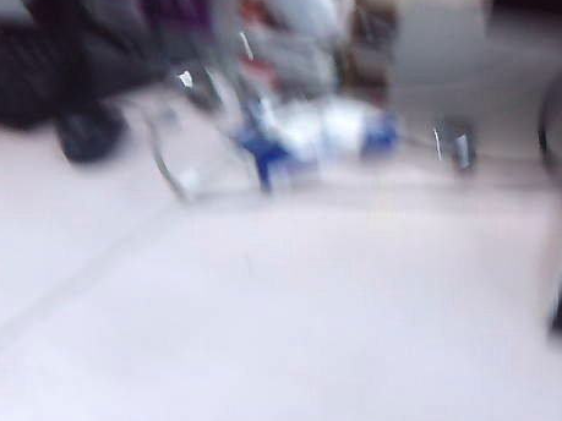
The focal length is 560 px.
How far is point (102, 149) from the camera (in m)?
0.565
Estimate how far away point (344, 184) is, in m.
0.569
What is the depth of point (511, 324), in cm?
40.8
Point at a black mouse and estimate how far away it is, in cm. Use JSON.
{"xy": [89, 131], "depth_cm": 56.8}
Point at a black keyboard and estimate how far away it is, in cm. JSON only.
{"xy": [11, 75], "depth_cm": 64.7}
